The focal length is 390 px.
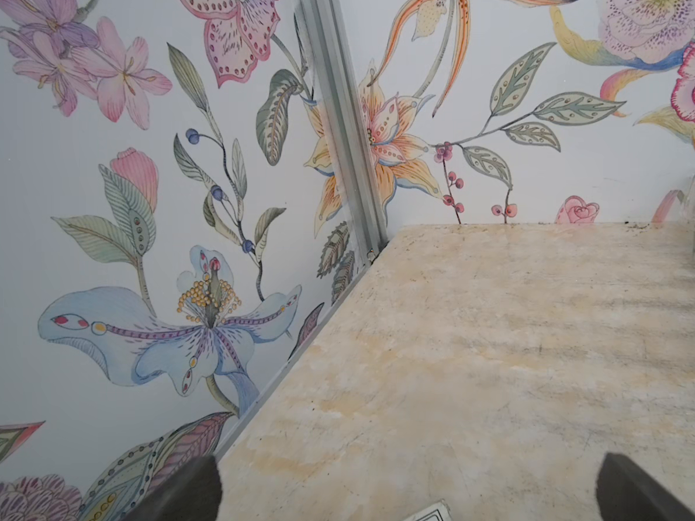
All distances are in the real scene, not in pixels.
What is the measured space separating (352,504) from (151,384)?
0.187 meters

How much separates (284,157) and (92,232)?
201 millimetres

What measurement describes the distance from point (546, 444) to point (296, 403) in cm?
19.0

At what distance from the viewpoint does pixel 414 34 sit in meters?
0.445

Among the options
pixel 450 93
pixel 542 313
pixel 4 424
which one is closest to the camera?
pixel 4 424

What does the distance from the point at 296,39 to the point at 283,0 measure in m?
0.036

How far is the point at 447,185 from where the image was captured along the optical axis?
50.8cm

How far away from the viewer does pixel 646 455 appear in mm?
205

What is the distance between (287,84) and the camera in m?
0.446

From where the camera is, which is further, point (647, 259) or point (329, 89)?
point (329, 89)

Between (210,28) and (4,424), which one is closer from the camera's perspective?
(4,424)

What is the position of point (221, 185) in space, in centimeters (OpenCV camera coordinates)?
(-11.1, -6.4, 38.1)

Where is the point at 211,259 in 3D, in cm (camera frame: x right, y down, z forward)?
(-11.7, -0.1, 37.6)

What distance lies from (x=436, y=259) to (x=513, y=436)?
243 mm

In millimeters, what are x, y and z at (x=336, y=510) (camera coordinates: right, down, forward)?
(-5, 140, 241)

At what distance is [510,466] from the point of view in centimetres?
22.7

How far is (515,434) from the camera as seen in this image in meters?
0.243

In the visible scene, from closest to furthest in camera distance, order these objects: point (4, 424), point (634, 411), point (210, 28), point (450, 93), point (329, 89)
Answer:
1. point (634, 411)
2. point (4, 424)
3. point (210, 28)
4. point (450, 93)
5. point (329, 89)

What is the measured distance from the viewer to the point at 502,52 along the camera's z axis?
40.7 centimetres

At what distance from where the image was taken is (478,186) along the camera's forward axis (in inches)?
19.19

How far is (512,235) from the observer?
0.463 m

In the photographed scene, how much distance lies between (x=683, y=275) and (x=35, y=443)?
20.05 inches

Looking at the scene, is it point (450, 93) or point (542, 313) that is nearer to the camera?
point (542, 313)
